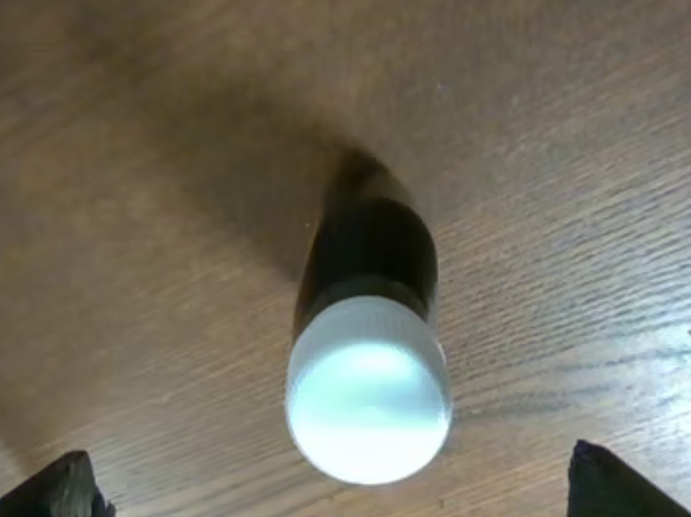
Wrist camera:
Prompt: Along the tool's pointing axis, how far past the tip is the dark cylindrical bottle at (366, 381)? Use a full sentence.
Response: Along where the gripper points, the separation between its tips and the dark cylindrical bottle at (366, 381) is 16 millimetres.

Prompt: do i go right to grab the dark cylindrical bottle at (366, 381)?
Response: Yes

